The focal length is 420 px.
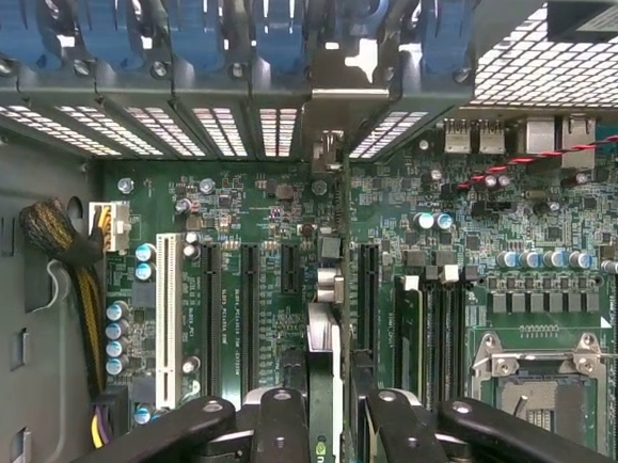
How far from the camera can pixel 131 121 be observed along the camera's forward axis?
135 mm

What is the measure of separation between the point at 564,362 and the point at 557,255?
2.32 inches

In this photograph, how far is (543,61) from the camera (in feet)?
0.448

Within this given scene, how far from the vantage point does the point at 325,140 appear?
0.161 meters

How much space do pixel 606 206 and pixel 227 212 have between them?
0.675 ft

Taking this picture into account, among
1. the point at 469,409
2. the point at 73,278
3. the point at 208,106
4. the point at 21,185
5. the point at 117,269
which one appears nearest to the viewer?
the point at 469,409

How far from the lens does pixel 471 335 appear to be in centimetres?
22.5

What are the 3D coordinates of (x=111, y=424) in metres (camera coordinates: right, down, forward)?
(-0.091, 0.089, 0.191)

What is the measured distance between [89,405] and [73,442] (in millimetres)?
18

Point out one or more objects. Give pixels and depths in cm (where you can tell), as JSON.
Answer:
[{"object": "silver bracket", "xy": [328, 154]}, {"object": "gpu", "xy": [325, 371], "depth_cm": 13.4}]

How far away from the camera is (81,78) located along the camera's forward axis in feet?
0.348

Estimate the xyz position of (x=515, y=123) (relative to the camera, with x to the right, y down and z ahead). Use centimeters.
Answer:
(10.2, -5.4, 20.8)

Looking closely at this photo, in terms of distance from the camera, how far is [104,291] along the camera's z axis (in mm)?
209

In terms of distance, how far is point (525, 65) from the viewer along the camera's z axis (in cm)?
14.0

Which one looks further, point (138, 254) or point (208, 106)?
point (138, 254)

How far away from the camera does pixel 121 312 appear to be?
0.204m

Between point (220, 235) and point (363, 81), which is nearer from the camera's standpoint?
point (363, 81)

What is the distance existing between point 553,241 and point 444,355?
0.086 m
